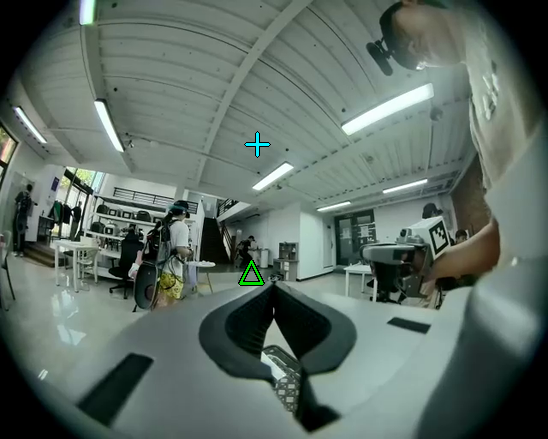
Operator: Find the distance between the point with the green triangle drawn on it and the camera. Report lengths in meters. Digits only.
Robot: 4.00
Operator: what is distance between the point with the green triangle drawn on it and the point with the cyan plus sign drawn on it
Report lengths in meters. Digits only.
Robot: 3.62
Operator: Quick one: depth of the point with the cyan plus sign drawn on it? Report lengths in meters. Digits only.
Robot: 2.12
